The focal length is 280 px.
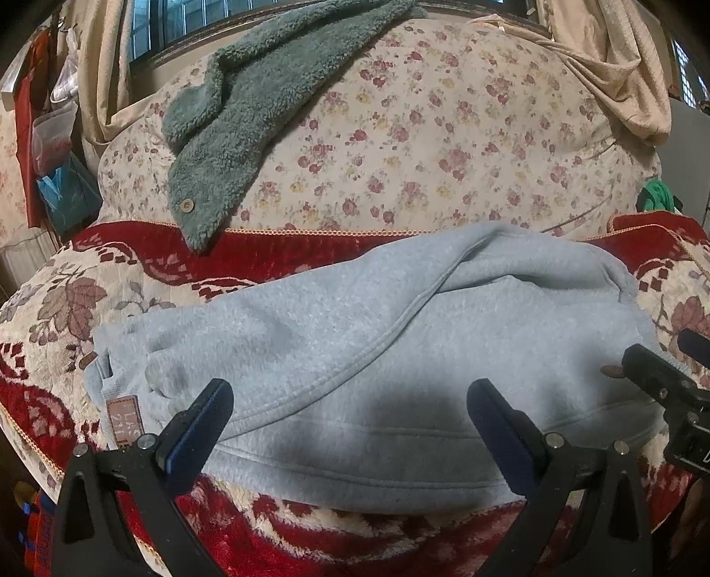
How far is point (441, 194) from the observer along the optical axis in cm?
44.5

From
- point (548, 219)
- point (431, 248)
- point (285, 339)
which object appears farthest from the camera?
point (548, 219)

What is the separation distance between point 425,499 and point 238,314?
0.247 meters

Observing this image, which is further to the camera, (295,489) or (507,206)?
(507,206)

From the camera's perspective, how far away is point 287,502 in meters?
0.151

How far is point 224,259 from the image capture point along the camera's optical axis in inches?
18.10

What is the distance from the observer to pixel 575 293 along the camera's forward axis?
12.10 inches

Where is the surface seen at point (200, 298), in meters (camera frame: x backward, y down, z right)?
(-0.408, 0.015, -0.255)

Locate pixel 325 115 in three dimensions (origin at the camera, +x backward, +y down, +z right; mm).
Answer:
(-446, -327, -54)

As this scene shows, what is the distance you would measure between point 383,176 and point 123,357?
1.570 ft

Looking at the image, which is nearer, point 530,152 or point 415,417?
point 415,417

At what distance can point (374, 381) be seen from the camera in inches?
8.96

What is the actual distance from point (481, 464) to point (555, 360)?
0.137 m

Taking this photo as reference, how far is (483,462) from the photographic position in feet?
0.508

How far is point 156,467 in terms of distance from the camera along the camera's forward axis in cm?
5.1

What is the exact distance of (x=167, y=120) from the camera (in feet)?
1.256

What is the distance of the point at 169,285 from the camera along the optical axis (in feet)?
1.369

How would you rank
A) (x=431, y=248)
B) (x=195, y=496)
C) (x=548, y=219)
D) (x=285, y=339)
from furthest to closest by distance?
1. (x=548, y=219)
2. (x=431, y=248)
3. (x=285, y=339)
4. (x=195, y=496)

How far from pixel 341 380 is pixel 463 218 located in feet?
1.175

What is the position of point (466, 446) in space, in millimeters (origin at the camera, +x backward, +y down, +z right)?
(-167, 115, 82)

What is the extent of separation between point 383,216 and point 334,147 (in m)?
0.162

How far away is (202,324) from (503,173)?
0.540m

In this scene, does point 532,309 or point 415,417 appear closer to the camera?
point 415,417
